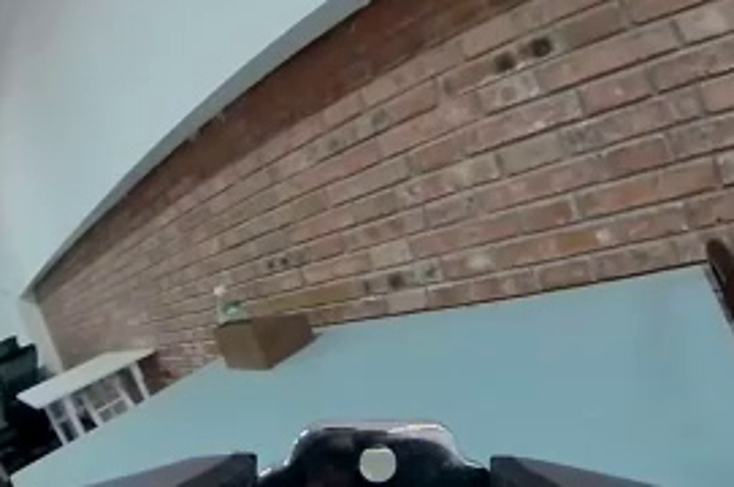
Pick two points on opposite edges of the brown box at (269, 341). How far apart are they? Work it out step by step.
Real span ~ 21.9 cm
Edge pixels: (222, 348), (310, 336)
Span in pixels = sqrt((310 - 222)**2 + (348 - 336)**2) = 89 px
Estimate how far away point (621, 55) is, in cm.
56.3
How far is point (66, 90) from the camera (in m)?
1.403
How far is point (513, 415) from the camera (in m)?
0.423
